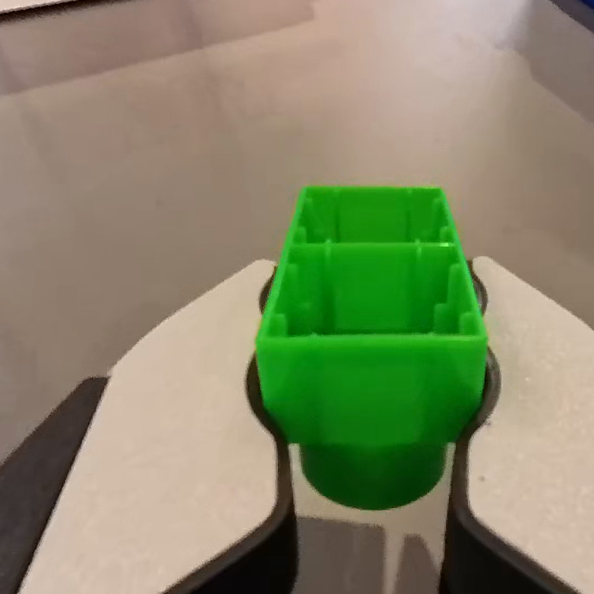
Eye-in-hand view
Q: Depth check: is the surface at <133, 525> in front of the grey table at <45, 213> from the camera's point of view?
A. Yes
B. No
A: A.
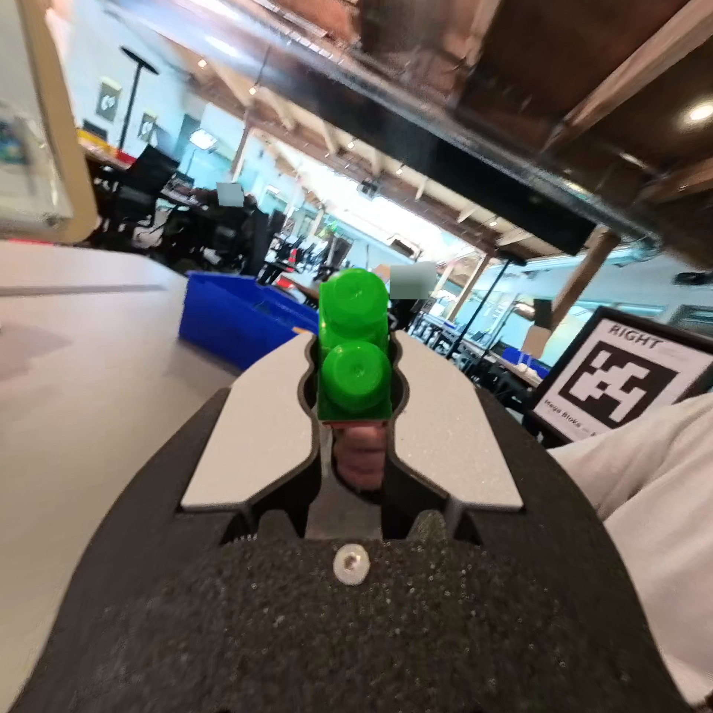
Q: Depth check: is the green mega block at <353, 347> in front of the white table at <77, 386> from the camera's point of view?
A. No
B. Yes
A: B.
